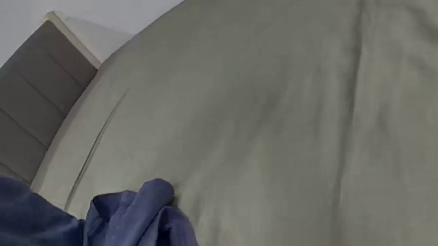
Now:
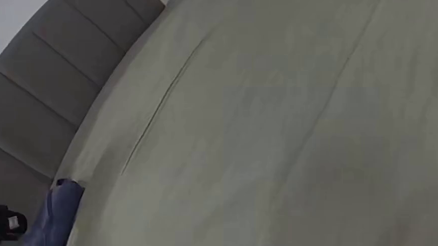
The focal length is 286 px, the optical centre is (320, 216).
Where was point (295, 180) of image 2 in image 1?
[156, 173]
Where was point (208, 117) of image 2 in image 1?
[119, 152]
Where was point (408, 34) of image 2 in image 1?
[226, 74]
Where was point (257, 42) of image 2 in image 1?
[150, 98]
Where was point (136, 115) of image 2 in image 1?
[76, 162]
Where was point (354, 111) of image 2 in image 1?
[188, 129]
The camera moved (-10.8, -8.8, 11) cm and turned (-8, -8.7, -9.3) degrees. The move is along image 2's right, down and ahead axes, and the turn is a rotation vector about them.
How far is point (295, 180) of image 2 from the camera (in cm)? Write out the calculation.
Same point in image 1: (156, 173)
Lens distortion: too large to triangulate
Depth by eye ≈ 18.3 cm
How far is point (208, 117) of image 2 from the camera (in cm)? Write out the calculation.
Same point in image 1: (119, 152)
Lens distortion: too large to triangulate
Depth by eye ≈ 25.8 cm
